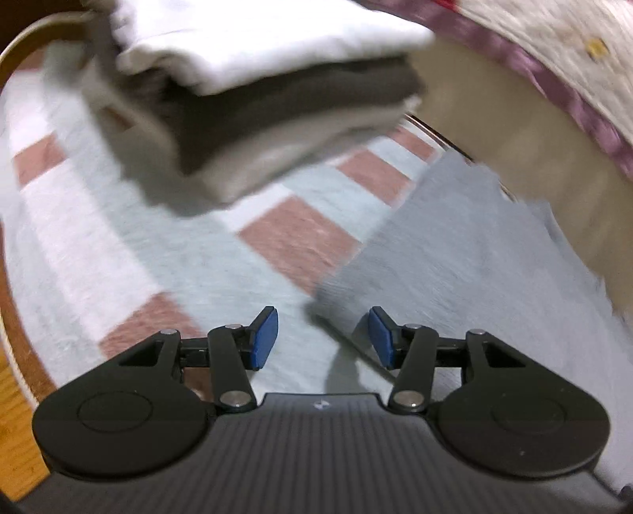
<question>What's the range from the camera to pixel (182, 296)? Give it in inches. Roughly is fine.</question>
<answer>6 inches</answer>
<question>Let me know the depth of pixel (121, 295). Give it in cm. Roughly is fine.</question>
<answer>14 centimeters</answer>
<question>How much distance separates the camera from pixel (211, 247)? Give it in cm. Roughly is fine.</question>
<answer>18 centimeters</answer>
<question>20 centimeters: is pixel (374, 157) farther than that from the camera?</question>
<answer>yes</answer>
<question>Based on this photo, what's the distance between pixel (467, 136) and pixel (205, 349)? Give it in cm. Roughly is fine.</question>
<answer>50 centimeters</answer>
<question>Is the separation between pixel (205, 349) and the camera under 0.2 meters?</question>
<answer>yes</answer>
